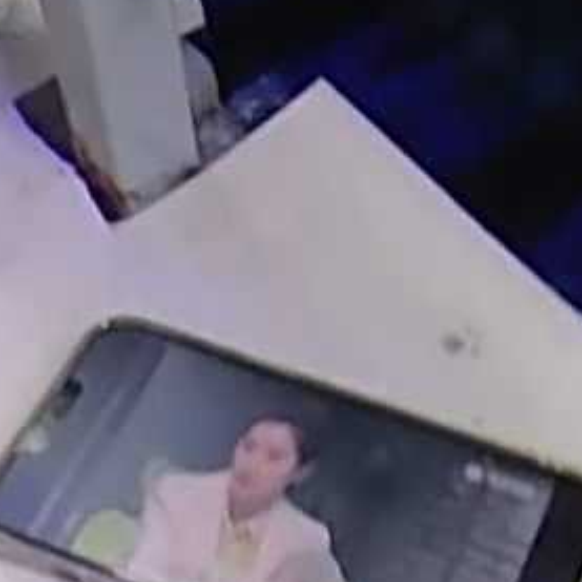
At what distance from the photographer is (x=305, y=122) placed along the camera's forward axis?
1.574ft

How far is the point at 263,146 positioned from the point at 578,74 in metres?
0.188

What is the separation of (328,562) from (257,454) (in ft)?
0.129

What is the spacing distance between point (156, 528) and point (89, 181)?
0.136 metres

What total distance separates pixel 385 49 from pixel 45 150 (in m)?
0.193

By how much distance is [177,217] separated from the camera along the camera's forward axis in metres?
0.468

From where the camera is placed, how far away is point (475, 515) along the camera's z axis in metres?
0.389

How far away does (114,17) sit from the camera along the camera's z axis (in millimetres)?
423

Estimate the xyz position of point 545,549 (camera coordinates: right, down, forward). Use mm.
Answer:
(68, 69, 382)

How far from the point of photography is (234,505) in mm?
394

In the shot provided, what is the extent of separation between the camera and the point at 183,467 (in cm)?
40.2

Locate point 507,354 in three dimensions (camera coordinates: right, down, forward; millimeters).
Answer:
(66, 19, 435)

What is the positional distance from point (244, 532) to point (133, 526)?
0.030 m

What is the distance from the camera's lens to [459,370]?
0.431 metres

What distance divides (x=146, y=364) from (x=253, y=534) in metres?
0.066

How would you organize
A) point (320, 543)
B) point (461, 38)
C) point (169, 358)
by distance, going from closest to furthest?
point (320, 543)
point (169, 358)
point (461, 38)

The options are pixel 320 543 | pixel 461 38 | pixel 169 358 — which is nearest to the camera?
pixel 320 543

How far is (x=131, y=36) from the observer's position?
0.430m

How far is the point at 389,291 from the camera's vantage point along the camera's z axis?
44.5 centimetres

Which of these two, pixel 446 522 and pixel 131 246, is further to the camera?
pixel 131 246

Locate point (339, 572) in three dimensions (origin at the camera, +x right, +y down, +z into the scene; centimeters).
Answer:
(1.3, 7.4, 38.0)
